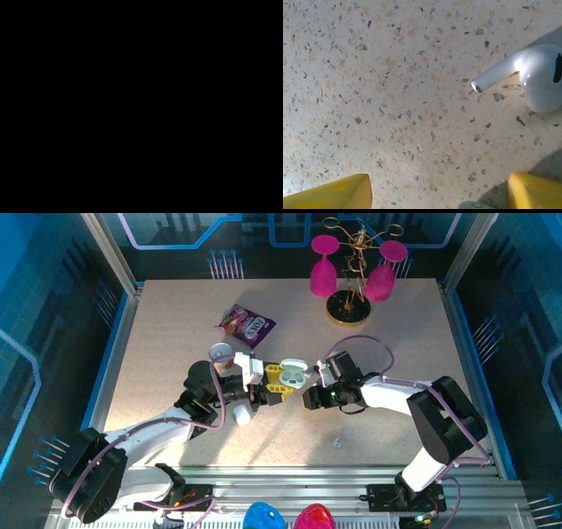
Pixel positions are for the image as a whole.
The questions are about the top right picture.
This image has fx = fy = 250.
(1) You're trying to reach the smooth white earbud at x=538, y=75. Move left or right?
Solution: right
(2) Which direction, up or down in its own view, must the hand go to point right at the smooth white earbud at x=538, y=75?
Solution: up
